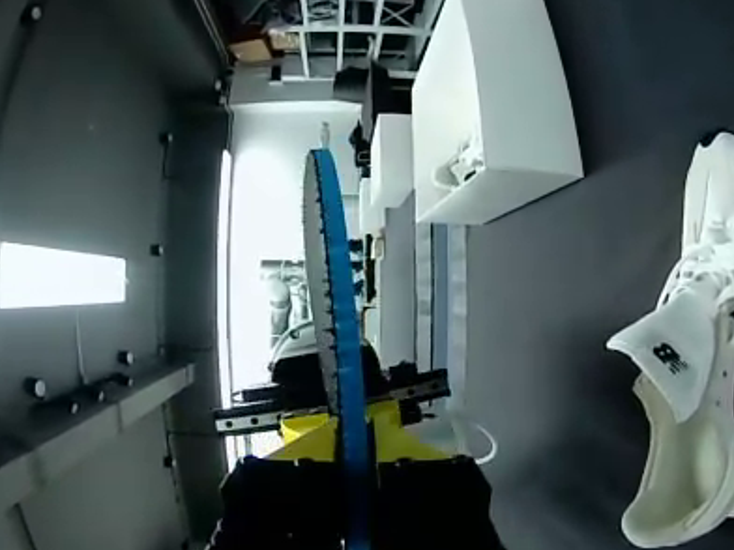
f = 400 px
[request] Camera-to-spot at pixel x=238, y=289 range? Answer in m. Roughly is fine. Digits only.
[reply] 4.8
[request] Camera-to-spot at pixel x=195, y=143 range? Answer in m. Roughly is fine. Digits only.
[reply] 4.6
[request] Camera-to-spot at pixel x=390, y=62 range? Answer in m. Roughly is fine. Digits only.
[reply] 4.4
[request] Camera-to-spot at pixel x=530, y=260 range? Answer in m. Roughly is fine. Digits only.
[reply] 0.6
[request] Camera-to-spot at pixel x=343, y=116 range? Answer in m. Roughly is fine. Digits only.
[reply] 4.7
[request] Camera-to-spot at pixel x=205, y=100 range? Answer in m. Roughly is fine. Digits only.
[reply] 4.6
